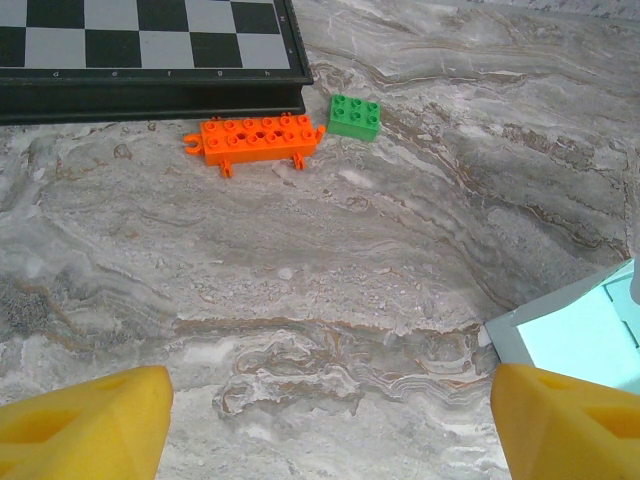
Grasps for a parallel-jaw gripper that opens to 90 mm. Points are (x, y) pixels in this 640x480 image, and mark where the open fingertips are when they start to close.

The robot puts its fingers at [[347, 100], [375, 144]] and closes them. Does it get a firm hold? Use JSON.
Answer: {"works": true}

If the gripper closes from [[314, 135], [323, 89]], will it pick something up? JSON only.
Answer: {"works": false, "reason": "slips"}

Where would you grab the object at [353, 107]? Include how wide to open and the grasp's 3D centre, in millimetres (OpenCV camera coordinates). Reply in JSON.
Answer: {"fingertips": [[347, 152], [354, 93]], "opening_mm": 74, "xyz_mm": [25, -116, 382]}

